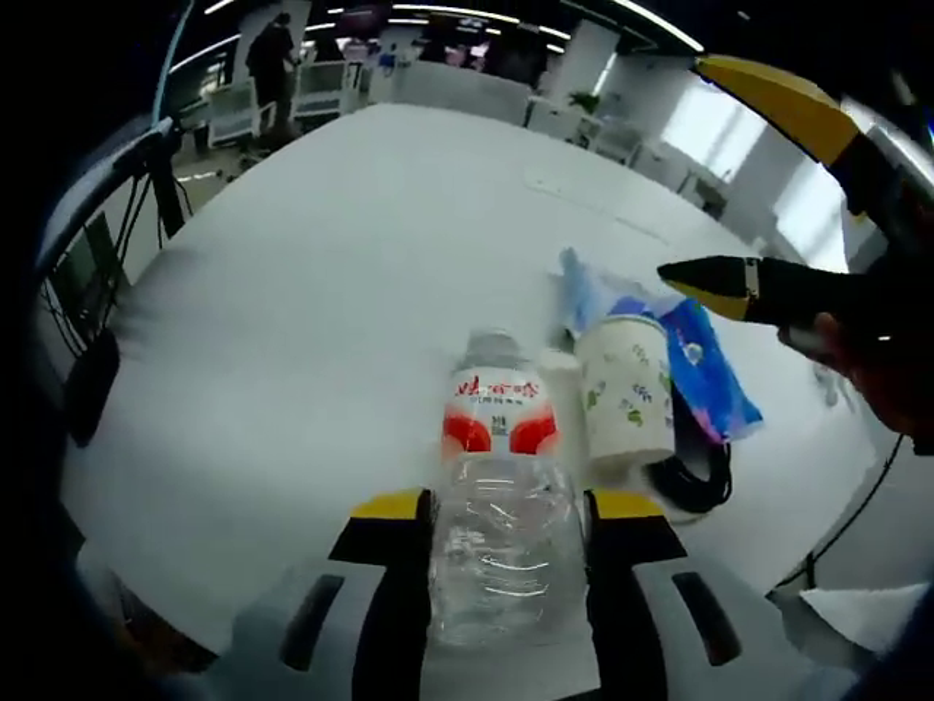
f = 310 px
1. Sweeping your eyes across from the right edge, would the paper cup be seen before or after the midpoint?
before
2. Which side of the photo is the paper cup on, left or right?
right
